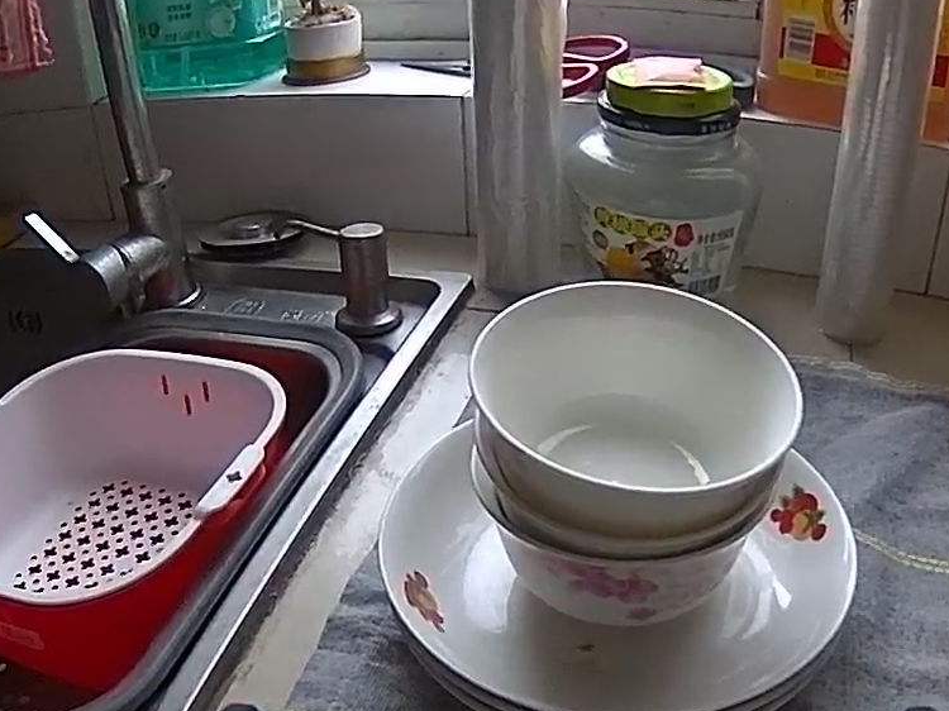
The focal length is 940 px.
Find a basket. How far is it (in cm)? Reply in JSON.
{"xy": [68, 513], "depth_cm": 50.8}
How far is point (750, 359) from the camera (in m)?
0.340
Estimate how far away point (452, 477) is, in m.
0.388
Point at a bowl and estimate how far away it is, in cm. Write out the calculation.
Pixel: (638, 410)
Edges: (478, 411), (801, 411)
Size in the image = 801 - 478 = 323 px
Physical size ≈ 11.1 cm
Depth = focal length × physical size / size in the image = 940 × 11.1 / 323 = 32.3 cm
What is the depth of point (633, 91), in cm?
48.9
